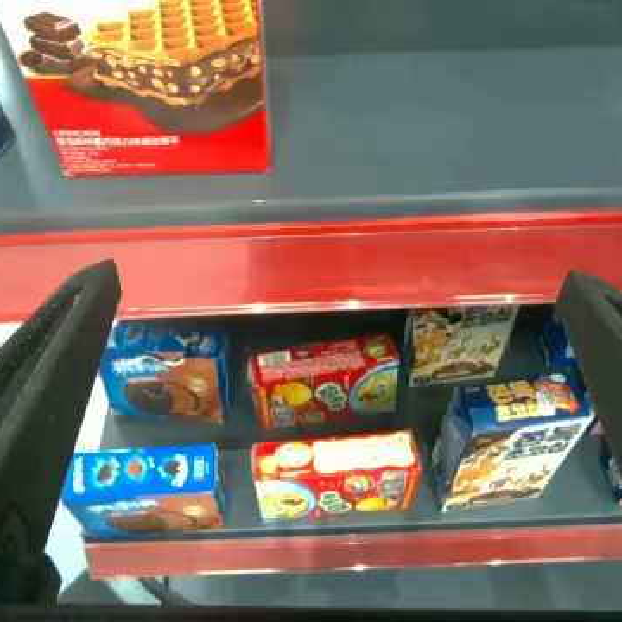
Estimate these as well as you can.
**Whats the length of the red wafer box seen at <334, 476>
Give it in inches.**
6.0 inches

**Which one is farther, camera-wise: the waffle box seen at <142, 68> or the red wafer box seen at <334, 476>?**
The red wafer box

